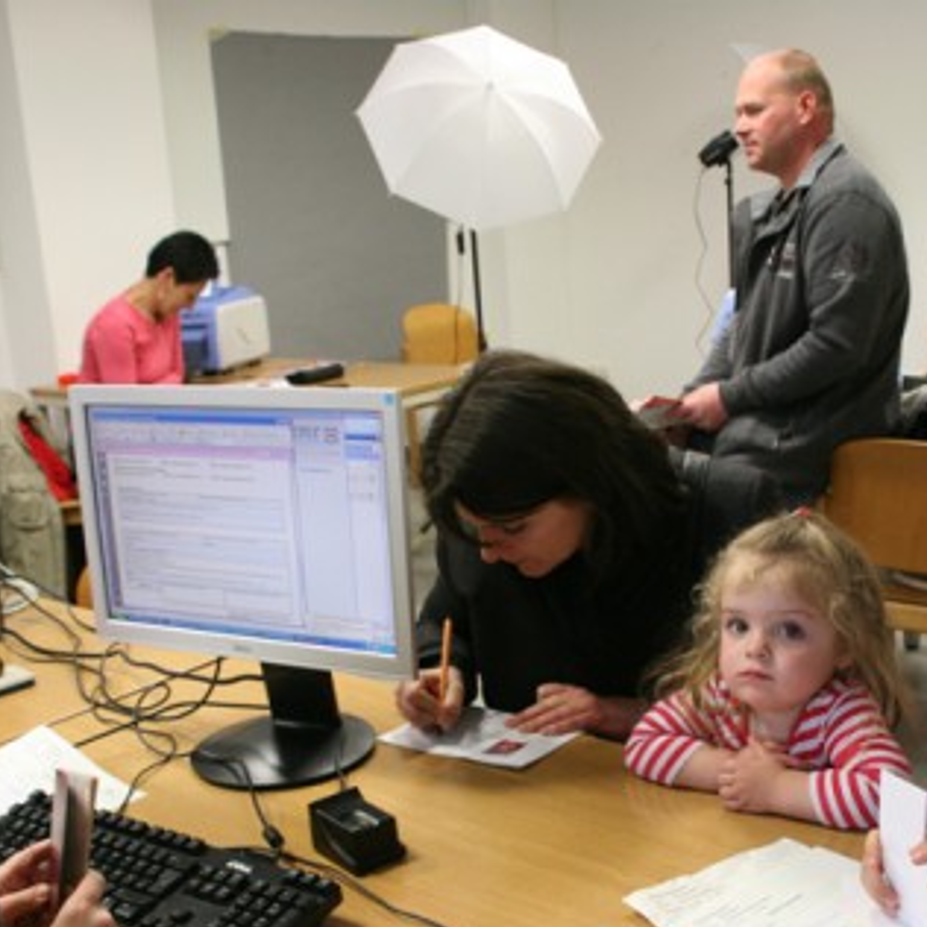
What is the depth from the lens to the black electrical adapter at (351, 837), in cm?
143.6
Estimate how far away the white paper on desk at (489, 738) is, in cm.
173.9
